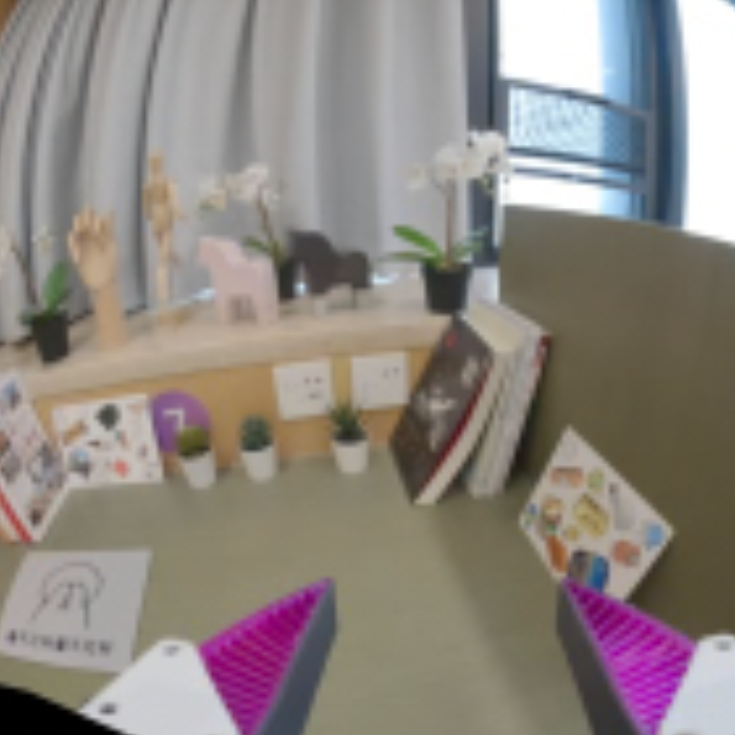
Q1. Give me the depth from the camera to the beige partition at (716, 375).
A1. 27.4 centimeters

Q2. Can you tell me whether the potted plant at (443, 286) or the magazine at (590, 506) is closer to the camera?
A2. The magazine

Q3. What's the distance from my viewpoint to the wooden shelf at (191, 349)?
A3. 66.5 centimeters

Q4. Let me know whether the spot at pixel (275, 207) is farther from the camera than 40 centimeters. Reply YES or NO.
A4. YES

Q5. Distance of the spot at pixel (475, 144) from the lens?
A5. 58.3 centimeters

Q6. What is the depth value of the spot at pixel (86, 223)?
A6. 60.8 centimeters

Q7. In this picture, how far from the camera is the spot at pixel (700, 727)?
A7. 4.7 centimeters

